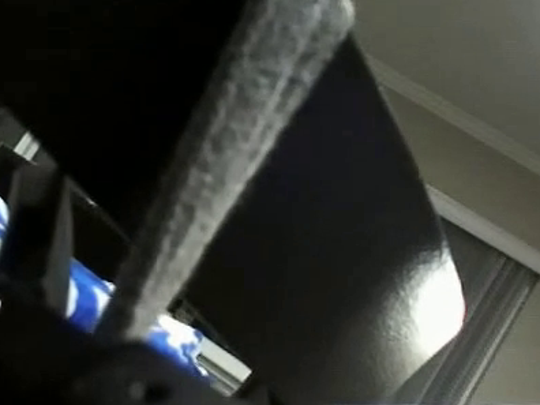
(1) How far are the fuzzy grey strap seen at (252, 92) and the spot at (522, 19) from each other?
Solution: roughly 3.83 m
(2) What distance separates the spot at (259, 351) from the spot at (296, 201)?
Solution: roughly 0.04 m
(3) How far is the fuzzy grey strap seen at (252, 92) from me, looking through this camera?
Solution: roughly 0.15 m
(4) Please verify whether the lens is less than 10 m from the spot at (524, 356). Reply YES or NO.
Solution: YES
(5) In this picture, how far from the camera is the spot at (522, 19)?
Solution: roughly 3.81 m
(6) depth from camera for the spot at (296, 201)
Solution: roughly 0.19 m
(7) camera to the spot at (229, 401) distance pls
Solution: roughly 0.09 m
(8) Which is more close to camera, the spot at (460, 8) or the spot at (499, 180)?
Solution: the spot at (460, 8)
